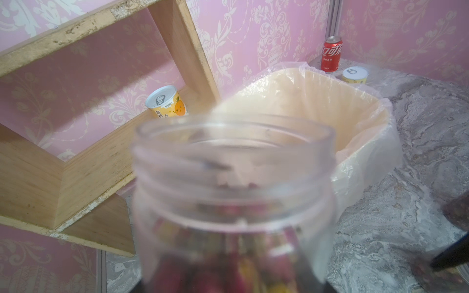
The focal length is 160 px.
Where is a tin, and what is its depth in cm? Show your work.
Position in the image: (333, 44)
Edge pixels: (322, 52), (340, 55)
Size in pixels = √((340 − 322)² + (55 − 52)²) = 18 px
Real size ≈ 6.7 cm
Depth = focal length × real size ÷ size in pixels = 160 × 6.7 ÷ 18 = 59.6 cm
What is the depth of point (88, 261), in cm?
49.2
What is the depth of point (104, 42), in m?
0.389
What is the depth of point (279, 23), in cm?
61.0
